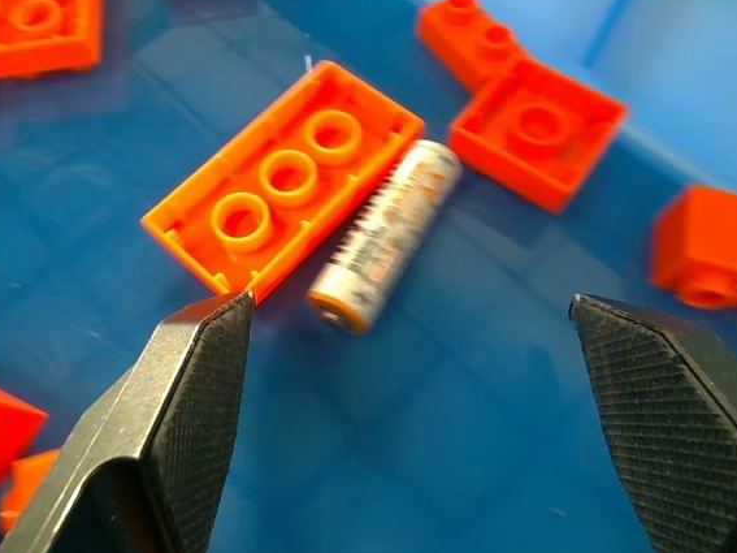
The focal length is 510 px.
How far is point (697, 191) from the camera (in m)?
0.116
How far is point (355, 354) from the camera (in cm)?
12.1
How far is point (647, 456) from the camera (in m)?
0.076
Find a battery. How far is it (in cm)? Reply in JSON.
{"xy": [354, 285], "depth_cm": 11.3}
